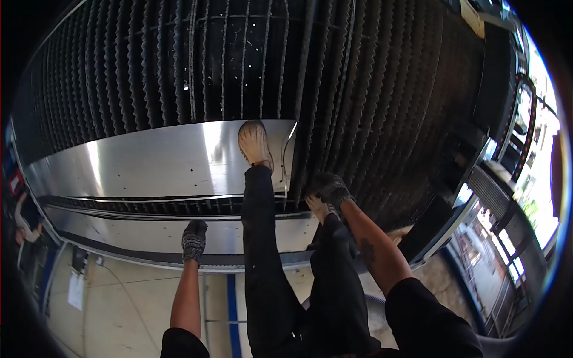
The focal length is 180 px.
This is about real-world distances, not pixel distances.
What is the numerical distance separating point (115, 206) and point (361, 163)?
1.704 metres

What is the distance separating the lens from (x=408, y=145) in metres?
1.023

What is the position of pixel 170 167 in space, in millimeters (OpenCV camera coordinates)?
(-575, -44, 803)

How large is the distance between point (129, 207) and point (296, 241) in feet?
4.139

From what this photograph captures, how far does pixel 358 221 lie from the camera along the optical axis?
0.407m

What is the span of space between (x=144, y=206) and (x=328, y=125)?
1.226 meters

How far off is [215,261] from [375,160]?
5.195 feet

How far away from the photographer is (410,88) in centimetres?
74.9

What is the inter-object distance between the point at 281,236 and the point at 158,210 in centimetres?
89.3

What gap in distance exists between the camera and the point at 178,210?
100.5cm

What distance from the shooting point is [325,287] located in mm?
425

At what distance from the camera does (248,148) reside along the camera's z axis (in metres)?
0.746

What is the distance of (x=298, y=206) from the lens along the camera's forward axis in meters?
1.146

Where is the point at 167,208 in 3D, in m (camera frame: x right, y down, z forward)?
(-0.740, 0.205, 0.979)

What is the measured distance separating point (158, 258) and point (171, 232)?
0.673 metres

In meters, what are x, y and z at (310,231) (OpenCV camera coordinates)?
(0.179, 0.387, 1.248)

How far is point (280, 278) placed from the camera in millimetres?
447

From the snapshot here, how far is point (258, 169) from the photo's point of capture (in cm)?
75.2
